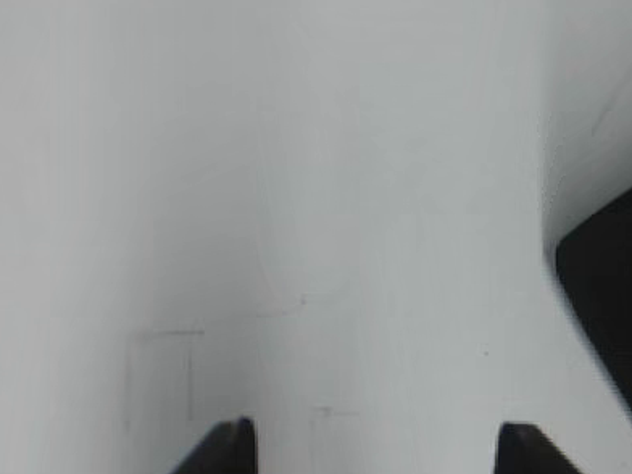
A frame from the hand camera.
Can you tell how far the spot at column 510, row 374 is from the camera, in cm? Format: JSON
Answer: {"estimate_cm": 31.1}
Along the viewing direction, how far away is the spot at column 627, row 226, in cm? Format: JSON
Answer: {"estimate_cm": 30.2}
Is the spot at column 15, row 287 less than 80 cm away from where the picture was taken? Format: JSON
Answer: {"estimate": true}
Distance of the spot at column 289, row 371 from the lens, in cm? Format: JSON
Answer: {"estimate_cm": 31.9}
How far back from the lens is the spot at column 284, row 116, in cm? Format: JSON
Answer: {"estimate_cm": 34.5}
